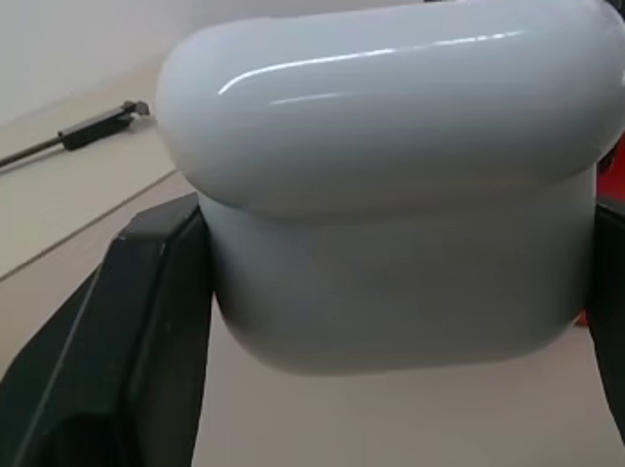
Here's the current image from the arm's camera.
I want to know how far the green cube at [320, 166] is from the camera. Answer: No green cube in view
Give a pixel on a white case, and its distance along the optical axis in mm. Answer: [400, 206], 80 millimeters
